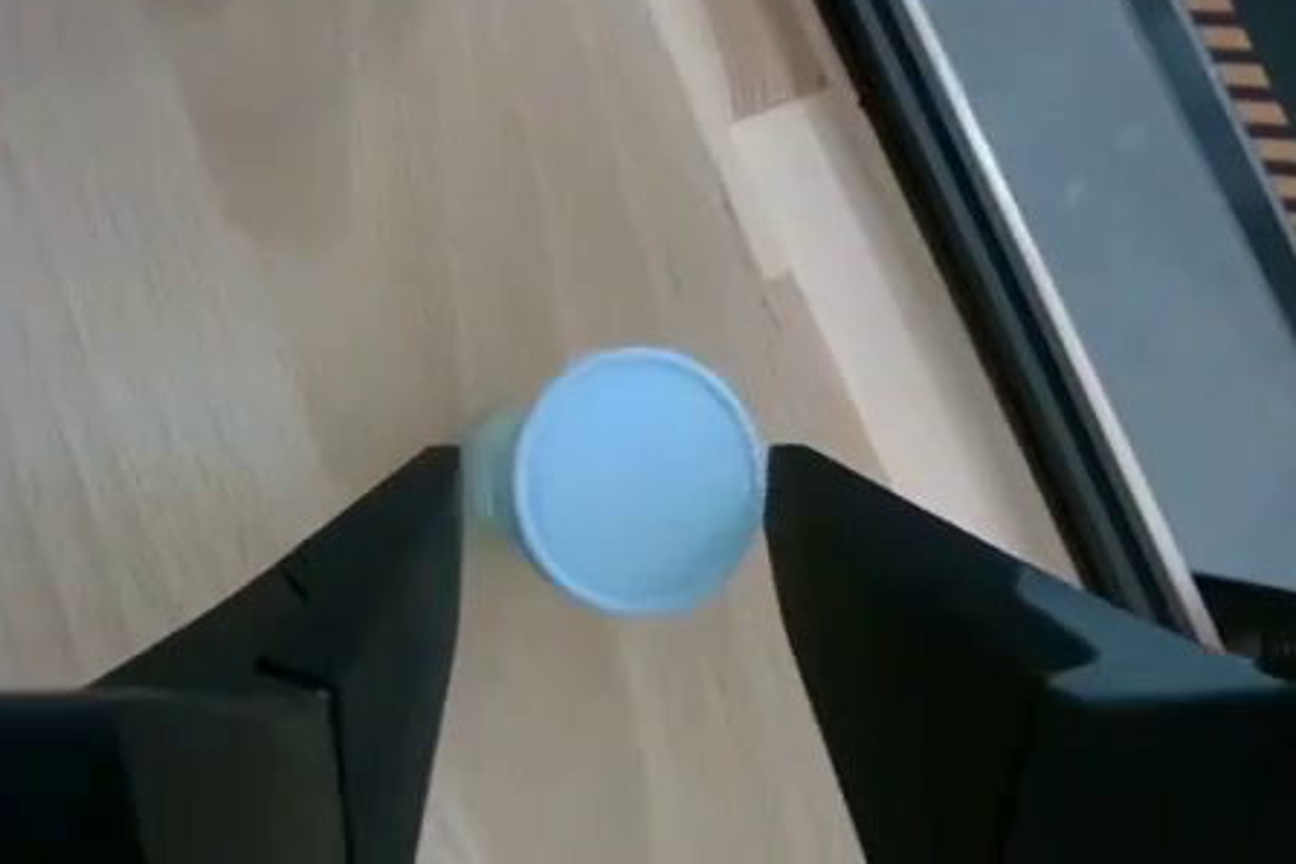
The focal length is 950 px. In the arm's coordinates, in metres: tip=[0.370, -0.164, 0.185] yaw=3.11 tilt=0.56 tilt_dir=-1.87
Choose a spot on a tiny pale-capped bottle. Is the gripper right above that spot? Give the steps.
Tiny pale-capped bottle: pixel (636, 474)
Going straight down, the gripper lands at: (641, 499)
Gap right in the picture: about -0.003 m
Gap up in the picture: about 0.003 m
Picture right, in the arm's axes = (cos(yaw), sin(yaw)) = (cos(3.11), sin(3.11)) = (-1.000, 0.032)
Picture up, in the arm's axes = (-sin(yaw), cos(yaw)) = (-0.032, -1.000)
Move = gap right * picture right + gap up * picture up = -0.003 * (-1.000, 0.032) + 0.003 * (-0.032, -1.000) = (0.003, -0.003) m
New position = tip + move = (0.370, -0.164) + (0.003, -0.003) = (0.373, -0.167) m
Length of the move = sqrt(0.003^2 + (-0.003)^2) = 0.004 m
Lined up (within 0.02 m)? 0.004 < 0.02, so yes
